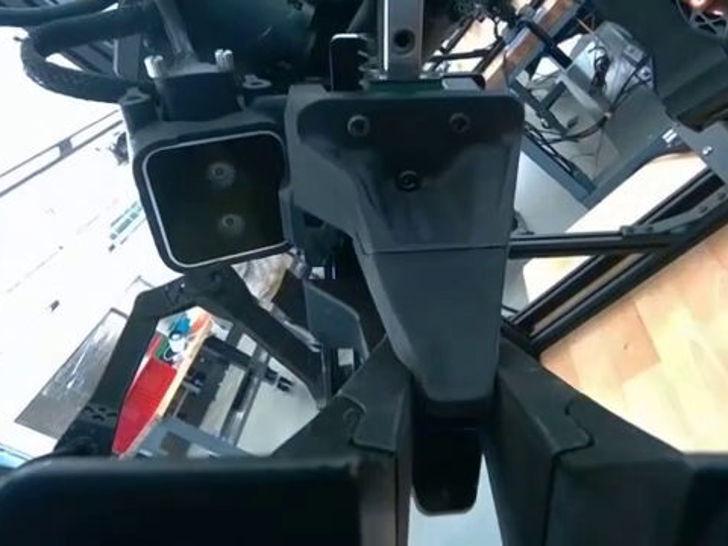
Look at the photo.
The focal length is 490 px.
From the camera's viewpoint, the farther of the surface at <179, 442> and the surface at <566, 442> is the surface at <179, 442>.
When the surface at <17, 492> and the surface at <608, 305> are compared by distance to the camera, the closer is the surface at <17, 492>.
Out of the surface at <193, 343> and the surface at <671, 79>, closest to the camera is the surface at <671, 79>.
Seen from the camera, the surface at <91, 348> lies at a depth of 4577 mm.
